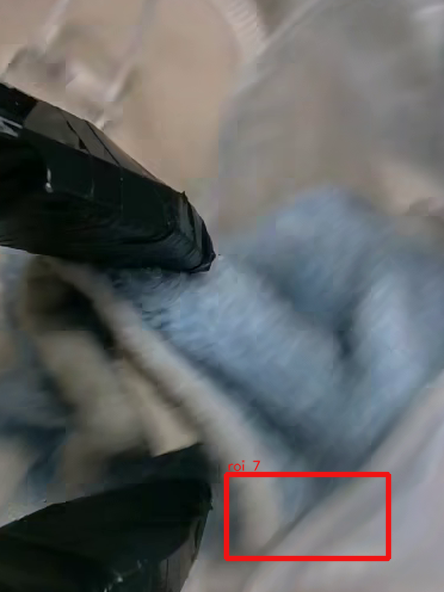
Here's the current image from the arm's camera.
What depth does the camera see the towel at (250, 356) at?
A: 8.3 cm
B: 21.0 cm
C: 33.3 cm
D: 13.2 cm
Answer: A
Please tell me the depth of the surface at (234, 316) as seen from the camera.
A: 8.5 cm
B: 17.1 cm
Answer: A
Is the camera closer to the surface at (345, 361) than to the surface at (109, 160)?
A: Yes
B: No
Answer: B
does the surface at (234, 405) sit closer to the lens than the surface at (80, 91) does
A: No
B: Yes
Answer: B
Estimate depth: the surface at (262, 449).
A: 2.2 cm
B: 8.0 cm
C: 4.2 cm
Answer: B
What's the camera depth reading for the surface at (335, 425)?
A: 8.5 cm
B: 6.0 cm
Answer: A
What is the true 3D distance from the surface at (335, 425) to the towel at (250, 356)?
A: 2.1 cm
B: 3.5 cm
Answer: A
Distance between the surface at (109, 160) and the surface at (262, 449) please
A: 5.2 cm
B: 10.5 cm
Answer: A
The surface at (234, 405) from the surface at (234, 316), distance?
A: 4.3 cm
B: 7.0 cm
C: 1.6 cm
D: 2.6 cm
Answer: C
